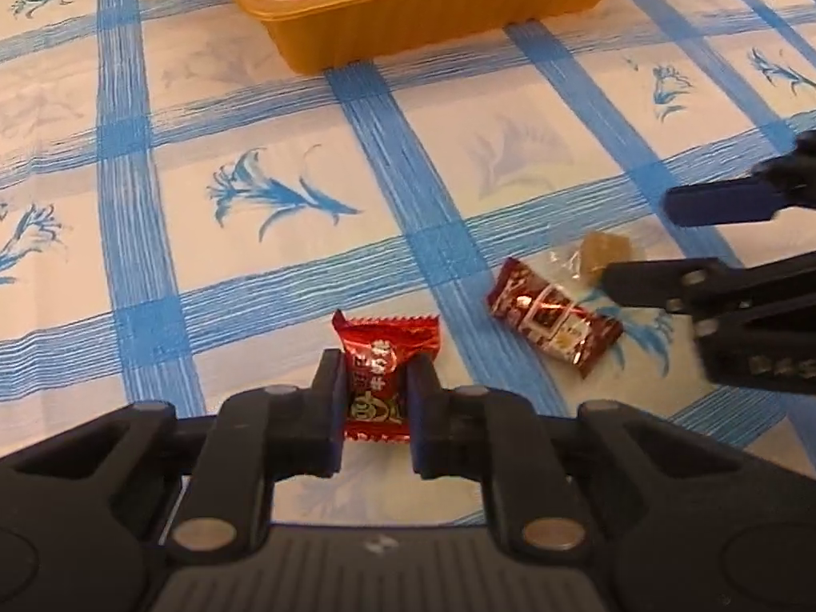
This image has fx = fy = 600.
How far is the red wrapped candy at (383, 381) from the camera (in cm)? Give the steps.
Physical size ≈ 3.3 cm
Edge pixels: (381, 441), (387, 318)
Apparent size = sqrt((387 - 381)^2 + (441 - 318)^2) = 123 px
Distance from the camera = focal length * physical size / apparent size = 600 * 3.3 / 123 = 16.1 cm
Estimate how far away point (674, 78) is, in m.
0.324
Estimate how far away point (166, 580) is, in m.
0.052
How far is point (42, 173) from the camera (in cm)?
25.4
